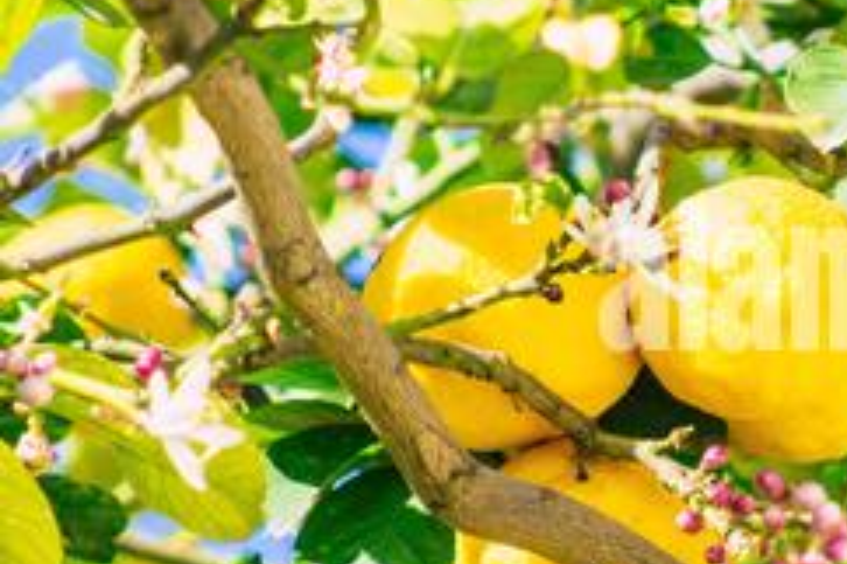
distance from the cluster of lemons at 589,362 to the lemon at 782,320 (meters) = 0.062
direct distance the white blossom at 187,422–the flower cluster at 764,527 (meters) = 0.157
